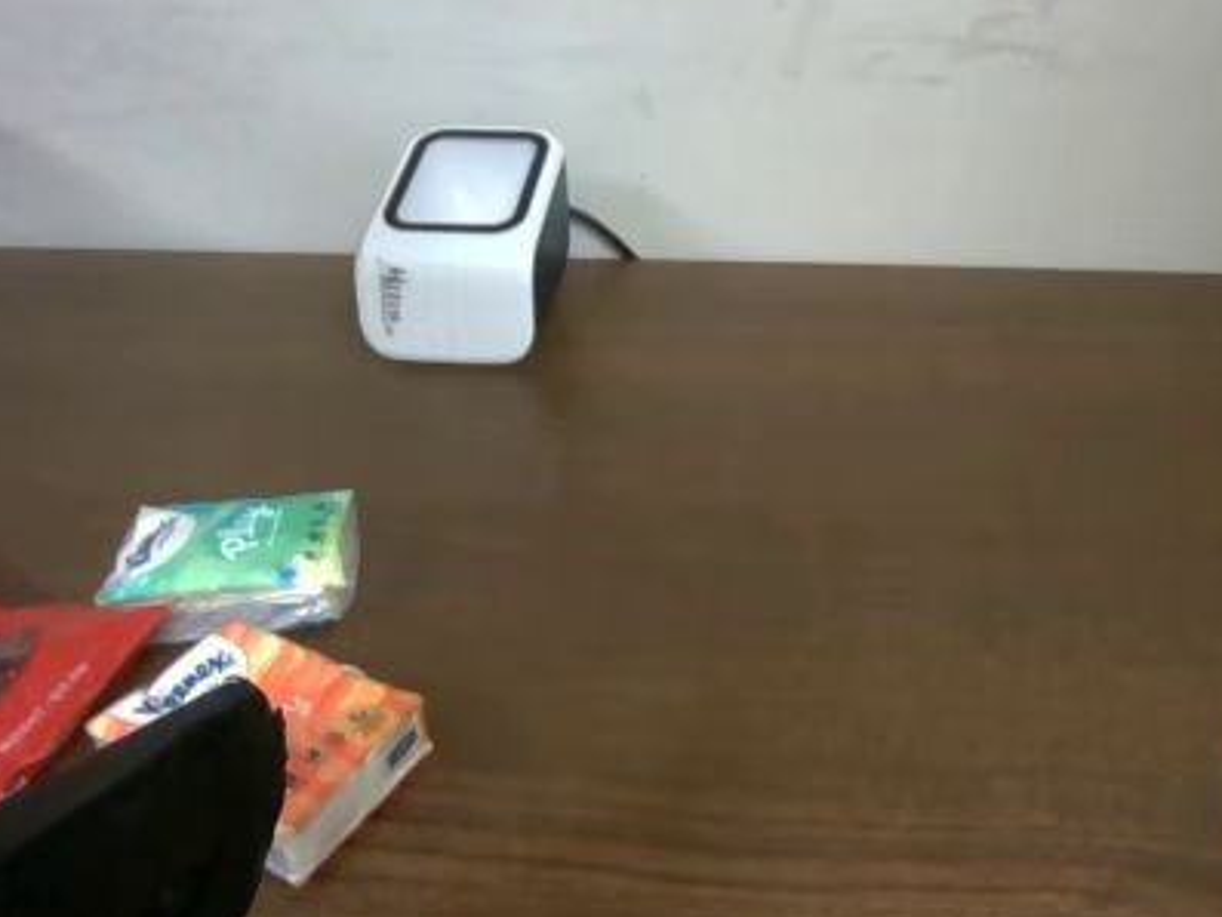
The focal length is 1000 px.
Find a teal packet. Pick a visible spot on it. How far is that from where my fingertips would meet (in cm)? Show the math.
Where the fingertips would meet: pixel (752, 741), depth ≈ 9.5 cm
Teal packet: pixel (253, 558), depth ≈ 33.3 cm
Ahead = object depth − fingertip depth = 33.3 − 9.5 = 23.8 cm
Right of the fingertips ≈ -16.7 cm
Down from the fingertips ≈ 2.7 cm
Total distance = √(ahead² + right² + down²) = √(23.8² + (-16.7)² + 2.7²) = 29.2 cm
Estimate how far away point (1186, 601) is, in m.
0.36
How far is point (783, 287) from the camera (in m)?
0.60
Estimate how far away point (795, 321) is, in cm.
55.6
